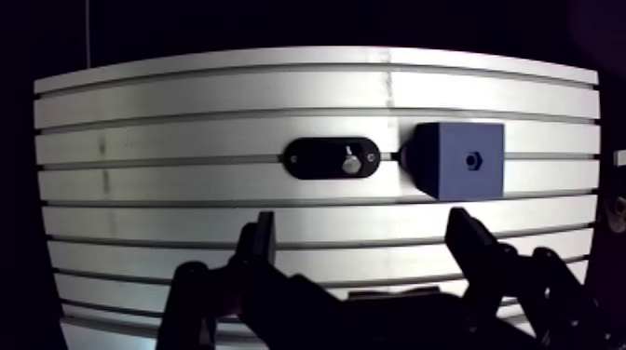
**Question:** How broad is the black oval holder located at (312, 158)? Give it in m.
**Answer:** Roughly 0.045 m

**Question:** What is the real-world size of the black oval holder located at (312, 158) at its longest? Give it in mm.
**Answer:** Roughly 109 mm

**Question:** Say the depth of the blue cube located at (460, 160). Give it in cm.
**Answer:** Roughly 31.7 cm

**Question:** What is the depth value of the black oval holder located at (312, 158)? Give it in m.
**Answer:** Roughly 0.377 m

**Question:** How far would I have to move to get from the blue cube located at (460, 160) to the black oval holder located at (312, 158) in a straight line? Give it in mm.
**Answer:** Roughly 152 mm

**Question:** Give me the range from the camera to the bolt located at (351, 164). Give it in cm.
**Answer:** Roughly 33.8 cm

